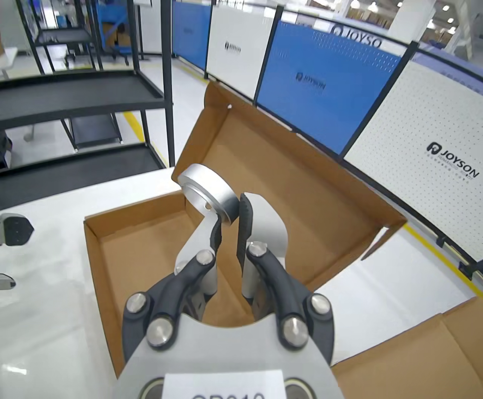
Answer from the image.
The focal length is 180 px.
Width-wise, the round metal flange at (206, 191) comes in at four centimetres.
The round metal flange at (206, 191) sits eleven centimetres from the camera.
